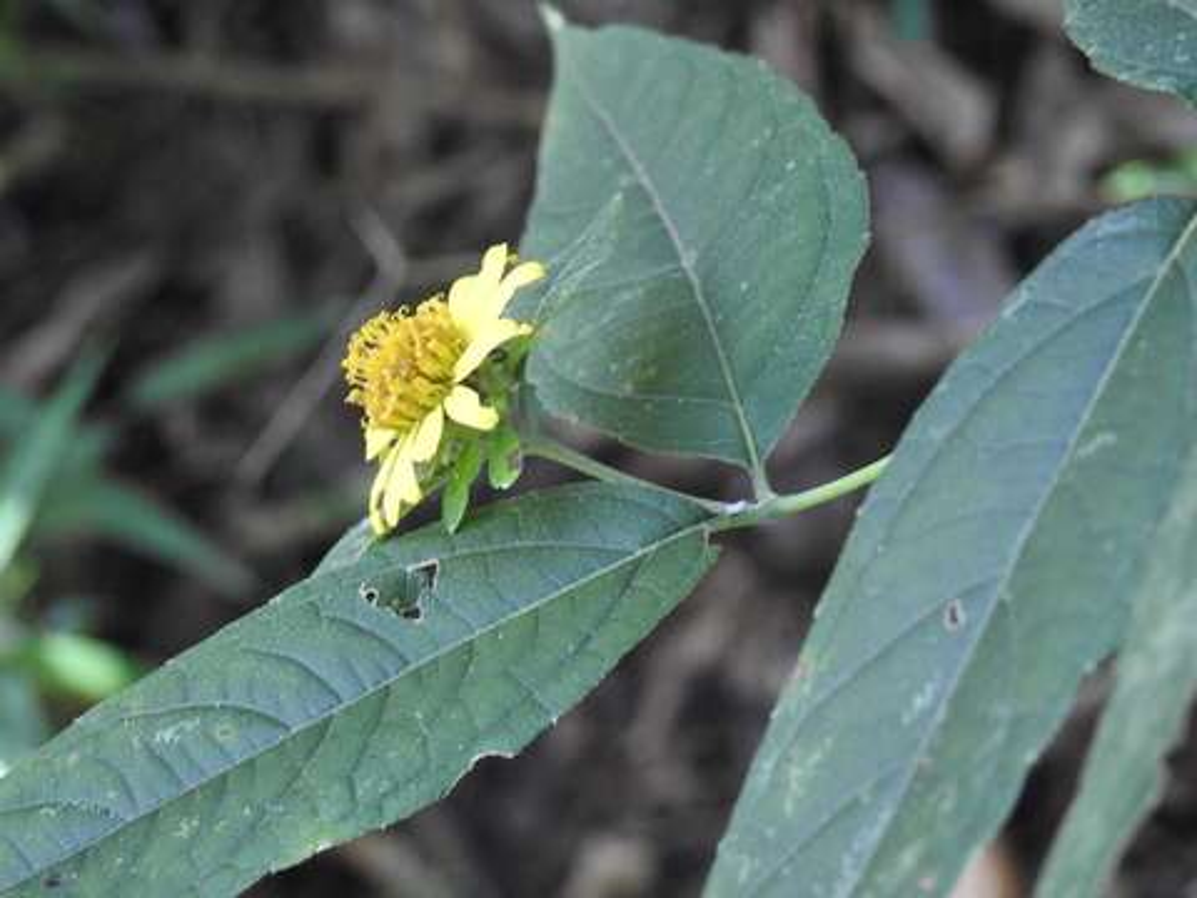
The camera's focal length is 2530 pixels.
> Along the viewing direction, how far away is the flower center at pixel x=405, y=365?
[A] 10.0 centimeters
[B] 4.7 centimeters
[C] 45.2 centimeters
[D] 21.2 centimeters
[D] 21.2 centimeters
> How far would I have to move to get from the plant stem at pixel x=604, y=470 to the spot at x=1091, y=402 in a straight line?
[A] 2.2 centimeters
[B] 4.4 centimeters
[B] 4.4 centimeters
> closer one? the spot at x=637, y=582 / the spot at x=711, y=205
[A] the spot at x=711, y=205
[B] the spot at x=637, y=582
[B] the spot at x=637, y=582
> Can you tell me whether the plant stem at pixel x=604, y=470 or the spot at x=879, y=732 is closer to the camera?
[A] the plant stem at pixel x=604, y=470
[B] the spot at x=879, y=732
[B] the spot at x=879, y=732
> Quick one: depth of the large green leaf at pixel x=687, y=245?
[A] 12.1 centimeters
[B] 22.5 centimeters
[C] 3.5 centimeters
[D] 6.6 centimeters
[B] 22.5 centimeters
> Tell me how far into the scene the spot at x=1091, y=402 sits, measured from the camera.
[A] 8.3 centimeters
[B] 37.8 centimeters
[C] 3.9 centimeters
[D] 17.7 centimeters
[D] 17.7 centimeters
